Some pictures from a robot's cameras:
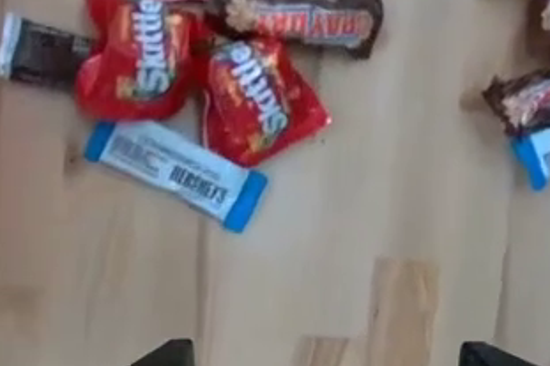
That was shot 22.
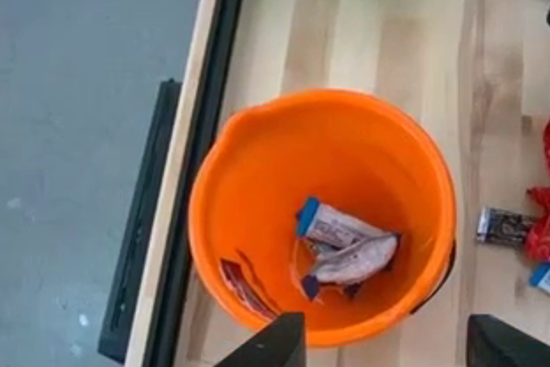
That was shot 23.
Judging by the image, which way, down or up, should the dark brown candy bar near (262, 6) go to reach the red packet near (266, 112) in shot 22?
Down
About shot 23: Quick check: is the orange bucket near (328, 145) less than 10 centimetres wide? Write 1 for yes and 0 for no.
0
